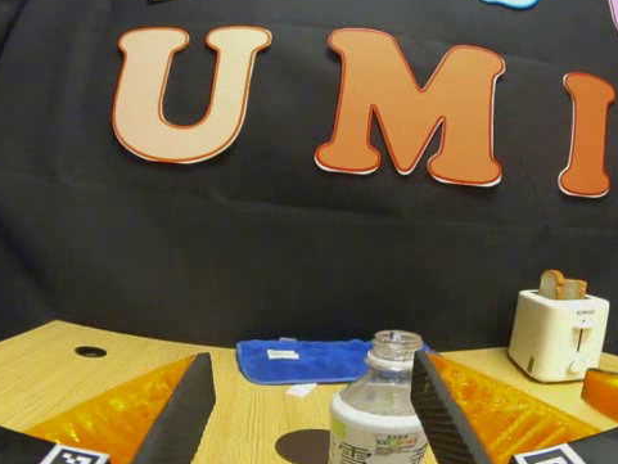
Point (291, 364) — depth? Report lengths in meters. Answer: Roughly 0.614 meters
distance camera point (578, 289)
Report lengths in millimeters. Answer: Roughly 539 millimeters
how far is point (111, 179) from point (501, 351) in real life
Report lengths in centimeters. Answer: Roughly 75.8 centimeters
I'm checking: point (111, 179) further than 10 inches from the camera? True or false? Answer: True
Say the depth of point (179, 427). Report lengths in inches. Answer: Roughly 4.0 inches
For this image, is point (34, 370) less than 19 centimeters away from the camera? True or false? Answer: False
